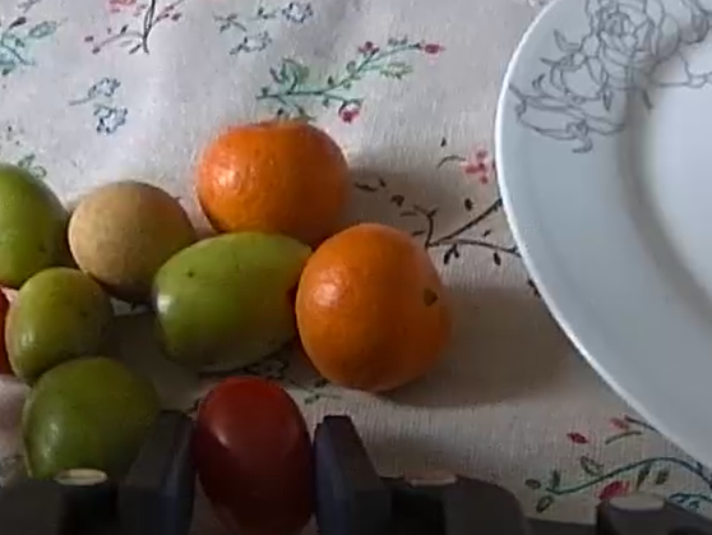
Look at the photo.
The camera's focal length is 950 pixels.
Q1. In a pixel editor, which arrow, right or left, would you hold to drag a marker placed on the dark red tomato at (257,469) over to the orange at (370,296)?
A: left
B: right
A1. B

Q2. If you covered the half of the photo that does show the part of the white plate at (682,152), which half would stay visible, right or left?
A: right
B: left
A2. B

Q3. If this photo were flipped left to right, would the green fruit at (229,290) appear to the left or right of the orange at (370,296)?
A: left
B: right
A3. B

